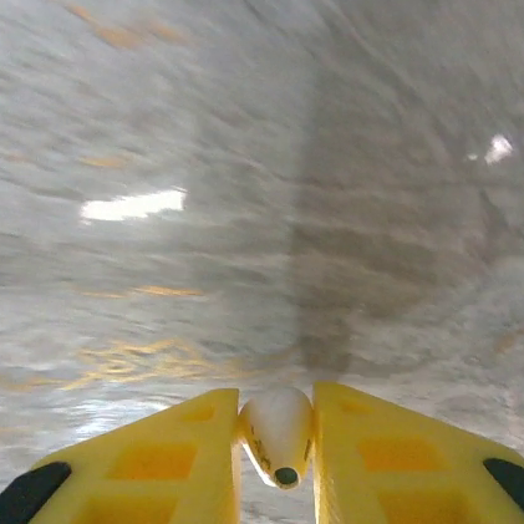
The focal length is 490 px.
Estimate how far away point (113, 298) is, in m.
0.096
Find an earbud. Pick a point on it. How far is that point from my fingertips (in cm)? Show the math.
Where the fingertips would meet: at (277, 409), depth ≈ 9.3 cm
Earbud: at (279, 422), depth ≈ 9.3 cm
Forward = object depth - fingertip depth = 9.3 - 9.3 = 0.0 cm
Right of the fingertips ≈ 0.0 cm
Down from the fingertips ≈ 0.2 cm
Distance = sqrt(forward^2 + right^2 + down^2) = sqrt(0.0^2 + 0.0^2 + 0.2^2) = 0.2 cm
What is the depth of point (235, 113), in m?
0.073
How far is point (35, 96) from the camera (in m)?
0.076
